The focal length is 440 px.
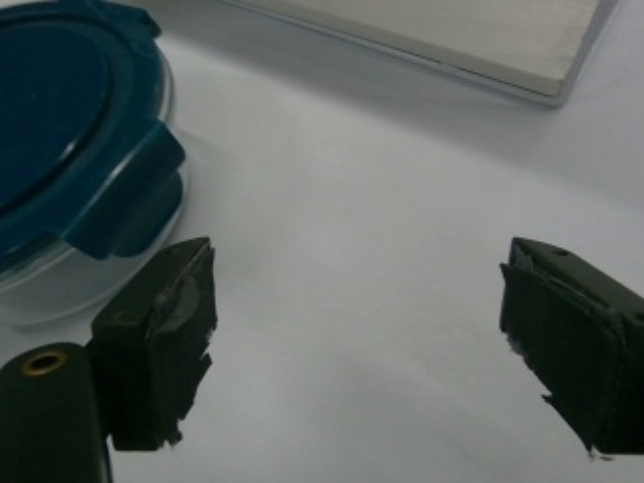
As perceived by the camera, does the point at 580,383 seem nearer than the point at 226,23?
Yes

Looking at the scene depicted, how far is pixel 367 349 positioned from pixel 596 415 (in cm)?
10.3

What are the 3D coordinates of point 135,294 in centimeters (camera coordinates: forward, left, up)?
(7.4, 3.2, -0.9)

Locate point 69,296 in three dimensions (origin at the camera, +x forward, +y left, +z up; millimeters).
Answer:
(184, 107, -23)

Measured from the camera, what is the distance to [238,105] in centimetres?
24.8

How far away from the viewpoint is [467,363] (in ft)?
0.53

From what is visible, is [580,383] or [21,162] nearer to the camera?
[580,383]

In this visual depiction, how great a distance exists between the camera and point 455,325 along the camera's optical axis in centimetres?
17.0

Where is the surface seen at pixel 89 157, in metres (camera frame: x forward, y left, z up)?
(0.143, 0.077, 0.028)

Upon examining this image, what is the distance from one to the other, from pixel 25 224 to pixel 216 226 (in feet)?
0.28

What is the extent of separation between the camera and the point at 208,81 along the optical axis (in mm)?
262

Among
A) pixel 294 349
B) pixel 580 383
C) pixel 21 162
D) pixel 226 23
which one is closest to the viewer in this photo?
pixel 580 383

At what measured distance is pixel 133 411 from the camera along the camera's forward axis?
2.67 inches

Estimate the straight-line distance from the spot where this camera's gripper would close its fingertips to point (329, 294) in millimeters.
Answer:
73

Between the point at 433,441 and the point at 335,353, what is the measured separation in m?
0.05

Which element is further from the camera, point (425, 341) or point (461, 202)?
point (461, 202)

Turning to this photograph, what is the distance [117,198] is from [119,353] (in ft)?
0.29

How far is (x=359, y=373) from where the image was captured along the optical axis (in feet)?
0.54

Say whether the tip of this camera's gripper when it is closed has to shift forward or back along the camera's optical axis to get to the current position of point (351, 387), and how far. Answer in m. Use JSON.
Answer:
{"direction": "forward", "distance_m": 0.051}

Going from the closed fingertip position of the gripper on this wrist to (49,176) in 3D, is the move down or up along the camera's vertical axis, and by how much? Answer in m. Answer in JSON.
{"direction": "up", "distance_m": 0.028}

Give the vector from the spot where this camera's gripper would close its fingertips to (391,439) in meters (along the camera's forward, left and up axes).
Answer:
(0.041, -0.016, -0.063)

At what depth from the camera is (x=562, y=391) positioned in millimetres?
81

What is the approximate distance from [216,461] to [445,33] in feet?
0.76

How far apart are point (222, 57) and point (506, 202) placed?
0.624 ft

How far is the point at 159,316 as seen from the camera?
2.82 inches

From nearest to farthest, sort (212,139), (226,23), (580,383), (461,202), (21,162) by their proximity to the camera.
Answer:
(580,383), (21,162), (461,202), (212,139), (226,23)

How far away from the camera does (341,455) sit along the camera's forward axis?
0.15 meters
